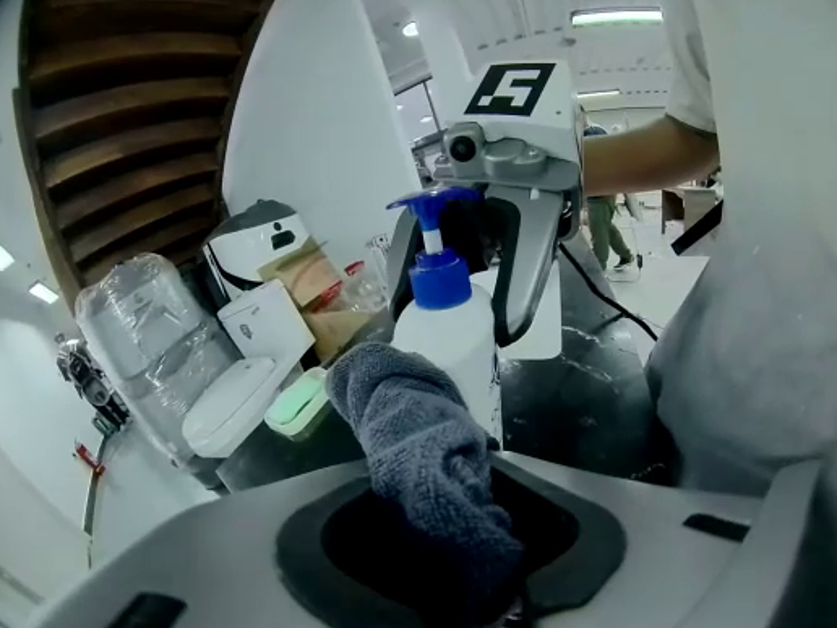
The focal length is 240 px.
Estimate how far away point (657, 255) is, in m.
2.22
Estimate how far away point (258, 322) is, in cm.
83.0
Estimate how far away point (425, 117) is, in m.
4.53
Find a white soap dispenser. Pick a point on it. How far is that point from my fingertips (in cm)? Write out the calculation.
Where the fingertips would meet: at (460, 446), depth ≈ 11.0 cm
White soap dispenser: at (446, 325), depth ≈ 10.7 cm
Ahead = object depth - fingertip depth = 10.7 - 11.0 = -0.3 cm
Right of the fingertips ≈ -0.7 cm
Down from the fingertips ≈ -5.7 cm
Total distance = √(ahead² + right² + down²) = √((-0.3)² + (-0.7)² + (-5.7)²) = 5.8 cm
